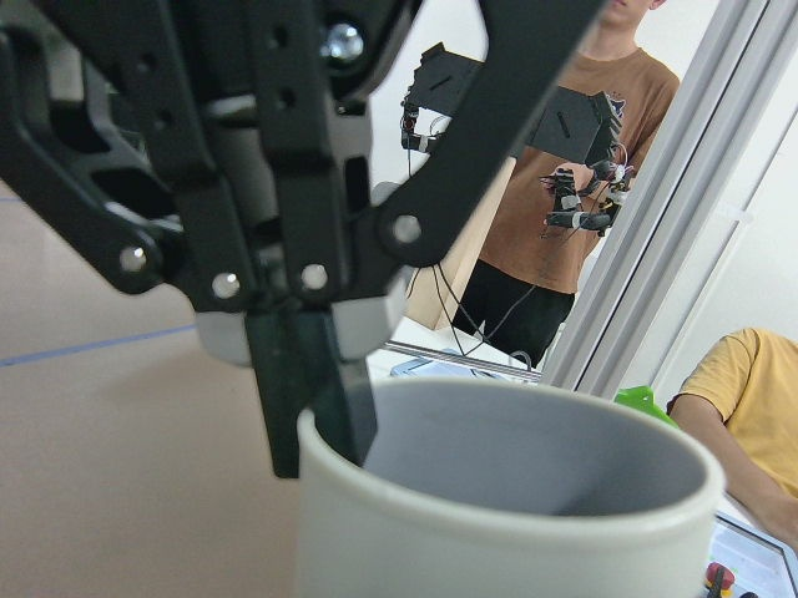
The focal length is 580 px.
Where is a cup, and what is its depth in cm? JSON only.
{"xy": [494, 488], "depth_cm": 15.7}
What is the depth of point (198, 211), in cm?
11.0
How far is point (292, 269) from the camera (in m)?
0.109
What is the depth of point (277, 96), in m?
0.096
